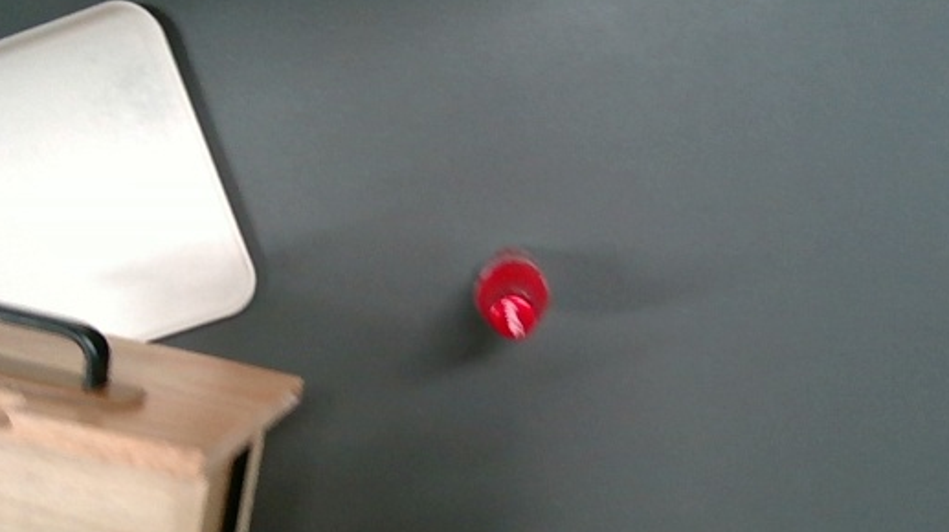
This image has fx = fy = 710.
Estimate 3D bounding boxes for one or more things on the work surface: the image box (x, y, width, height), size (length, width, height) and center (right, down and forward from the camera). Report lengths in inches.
1. red bottle: [474, 249, 77, 92]; [1.9, 1.5, 7.4]; [1.1, 0.6, 20.7] in

